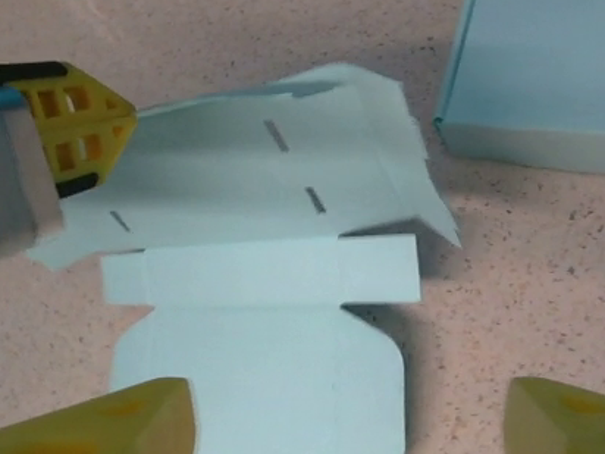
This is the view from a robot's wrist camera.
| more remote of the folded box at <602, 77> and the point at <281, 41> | The point at <281, 41> |
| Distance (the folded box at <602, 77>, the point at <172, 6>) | 41 centimeters |
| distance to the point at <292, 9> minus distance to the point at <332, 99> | 22 centimeters |
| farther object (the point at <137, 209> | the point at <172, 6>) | The point at <172, 6> |
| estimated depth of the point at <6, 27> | 67 centimeters |
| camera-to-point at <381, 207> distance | 30 centimeters |
